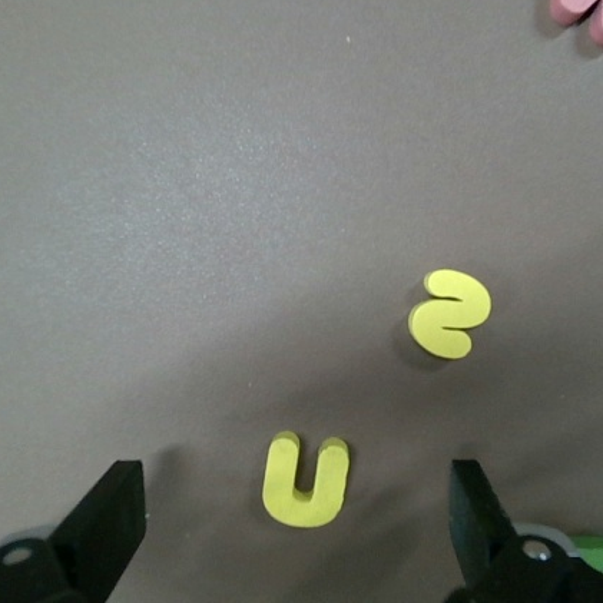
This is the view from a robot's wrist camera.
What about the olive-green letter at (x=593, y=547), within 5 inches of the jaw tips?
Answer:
yes
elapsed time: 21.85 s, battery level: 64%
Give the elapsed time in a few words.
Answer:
21.85 s
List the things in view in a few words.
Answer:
two yellow letters, pink object, green object, black gripper fingers, grey surface
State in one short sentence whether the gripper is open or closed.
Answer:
The gripper is open.
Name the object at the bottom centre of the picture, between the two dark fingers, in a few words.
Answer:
a yellow letter U
